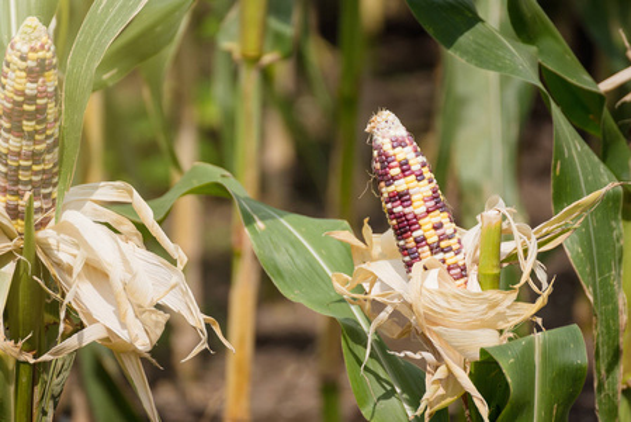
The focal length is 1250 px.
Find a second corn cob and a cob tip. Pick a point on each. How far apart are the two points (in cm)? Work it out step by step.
Second corn cob: at (413, 199), depth ≈ 100.5 cm
Cob tip: at (385, 125), depth ≈ 101.5 cm
Difference in the image plane ≈ 6.3 cm
Depth difference = 101.5 − 100.5 = 1.0 cm
Distance = √(difference in the image plane² + depth difference²) = √(6.3² + 1.0²) = 6.4 cm
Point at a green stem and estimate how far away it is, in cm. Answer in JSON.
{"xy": [489, 251], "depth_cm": 97.3}
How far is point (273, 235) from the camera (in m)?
1.137
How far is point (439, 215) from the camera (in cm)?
101.0
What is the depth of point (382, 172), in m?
1.007
